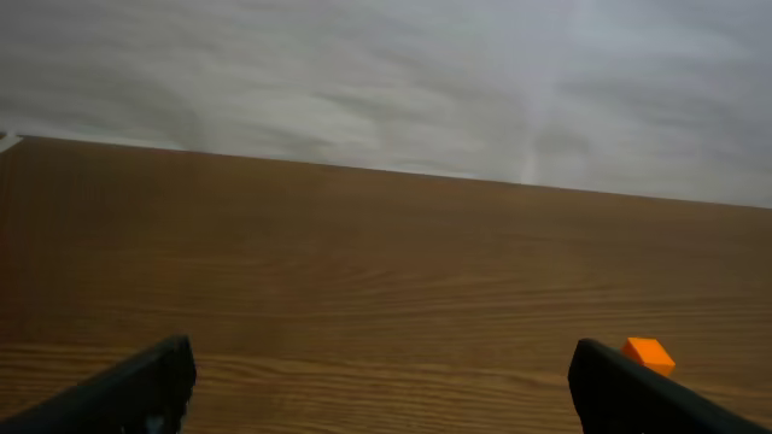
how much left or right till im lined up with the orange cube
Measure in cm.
Right: 20.6 centimetres
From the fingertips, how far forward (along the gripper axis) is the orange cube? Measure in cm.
About 17.9 centimetres
